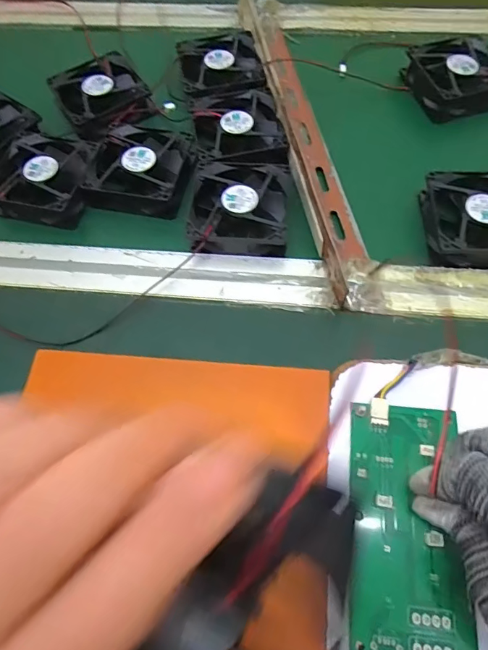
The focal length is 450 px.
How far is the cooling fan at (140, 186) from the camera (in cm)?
40.2
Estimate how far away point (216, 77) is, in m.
0.44
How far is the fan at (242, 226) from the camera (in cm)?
37.8
